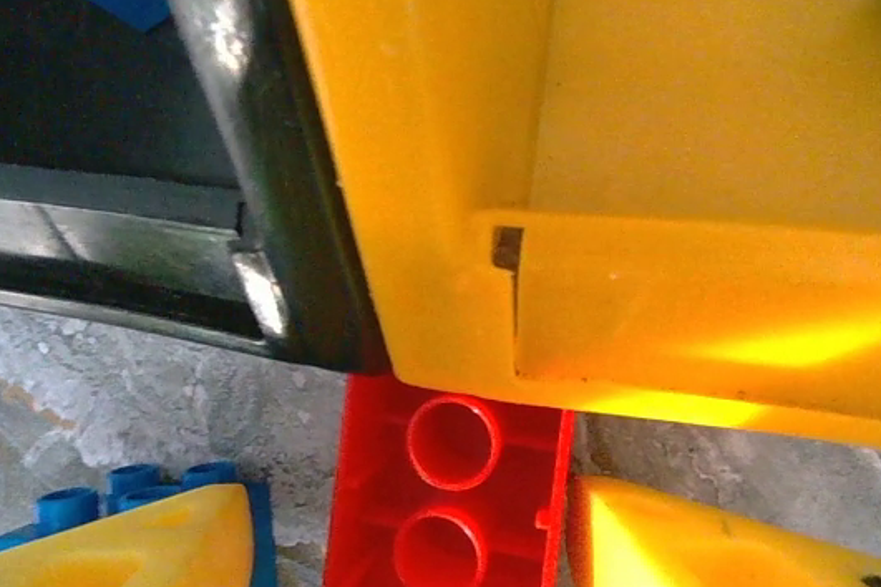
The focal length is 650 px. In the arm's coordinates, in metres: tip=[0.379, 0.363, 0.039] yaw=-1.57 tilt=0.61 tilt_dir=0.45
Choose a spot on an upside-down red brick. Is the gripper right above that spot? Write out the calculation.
Upside-down red brick: at (448, 533)
Spot straight below the gripper: (411, 512)
Gap right in the picture ≈ 0.005 m
Gap up in the picture ≈ -0.004 m
Picture right, in the arm's axes = (cos(yaw), sin(yaw)) = (cos(-1.57), sin(-1.57)) = (0.001, -1.000)
Picture up, in the arm's axes = (-sin(yaw), cos(yaw)) = (1.000, 0.001)
Move = gap right × picture right + gap up × picture up = 0.005 × (0.001, -1.000) + (-0.004) × (1.000, 0.001) = (-0.004, -0.005) m
Goal = tip + move = (0.379, 0.363) + (-0.004, -0.005) = (0.375, 0.358) m
Distance to move = √((-0.004)² + (-0.005)²) = 0.006 m
Lined up (within 0.02 m)? 0.006 < 0.02, so yes
